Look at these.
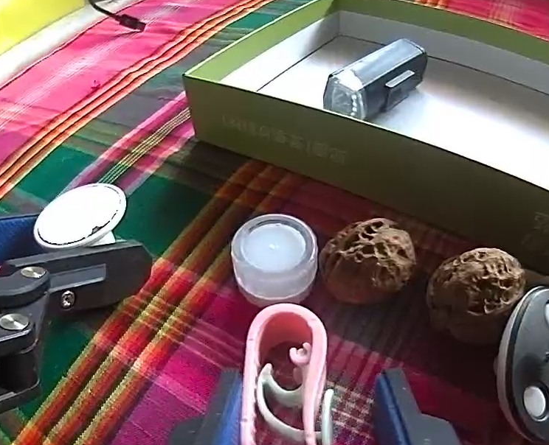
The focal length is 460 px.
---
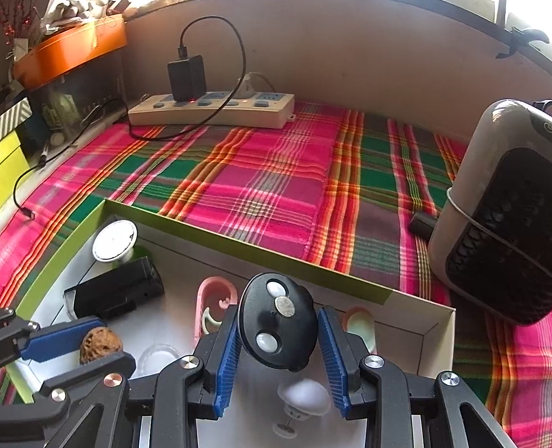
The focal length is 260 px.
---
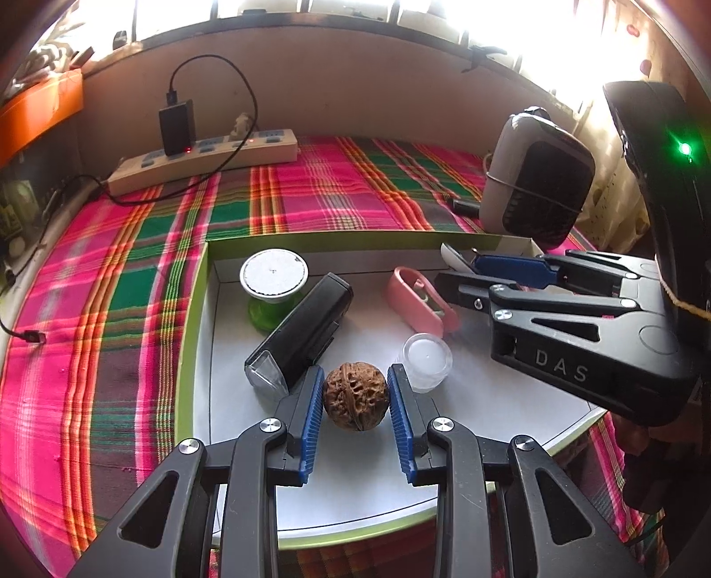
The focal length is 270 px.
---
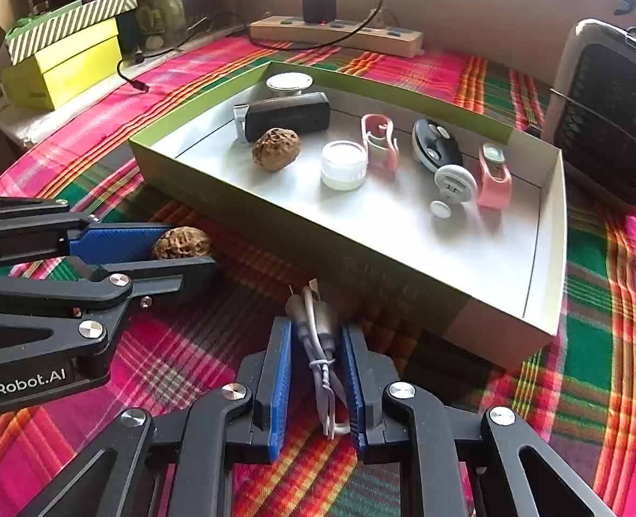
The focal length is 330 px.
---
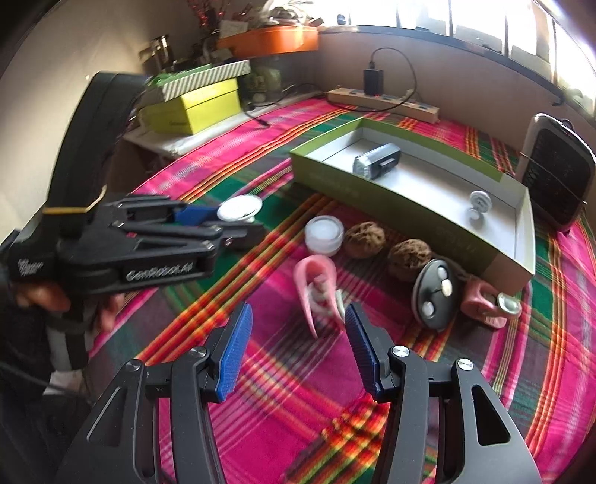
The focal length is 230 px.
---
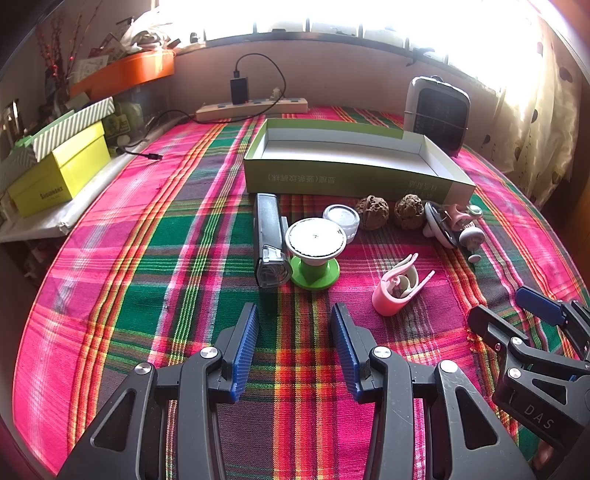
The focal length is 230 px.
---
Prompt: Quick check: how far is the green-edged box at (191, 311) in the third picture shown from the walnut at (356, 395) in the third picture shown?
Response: 80 mm

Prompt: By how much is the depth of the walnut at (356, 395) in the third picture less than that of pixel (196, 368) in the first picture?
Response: 29 mm

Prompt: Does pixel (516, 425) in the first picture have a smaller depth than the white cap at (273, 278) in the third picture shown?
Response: Yep

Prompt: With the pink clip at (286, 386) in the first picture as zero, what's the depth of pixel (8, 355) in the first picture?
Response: -42 mm

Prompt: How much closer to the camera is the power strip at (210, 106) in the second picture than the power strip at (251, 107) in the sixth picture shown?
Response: 108 mm

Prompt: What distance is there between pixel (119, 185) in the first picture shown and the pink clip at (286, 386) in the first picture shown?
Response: 127 mm

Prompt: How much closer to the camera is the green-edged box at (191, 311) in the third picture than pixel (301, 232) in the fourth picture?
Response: 25 mm

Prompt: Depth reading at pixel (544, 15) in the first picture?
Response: 350 mm

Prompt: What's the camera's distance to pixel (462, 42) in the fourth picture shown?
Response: 395 mm

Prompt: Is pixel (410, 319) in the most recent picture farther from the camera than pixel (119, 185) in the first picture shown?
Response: Nope

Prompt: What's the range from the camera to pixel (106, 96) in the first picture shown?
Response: 266 mm

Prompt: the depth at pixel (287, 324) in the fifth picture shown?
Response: 138 mm

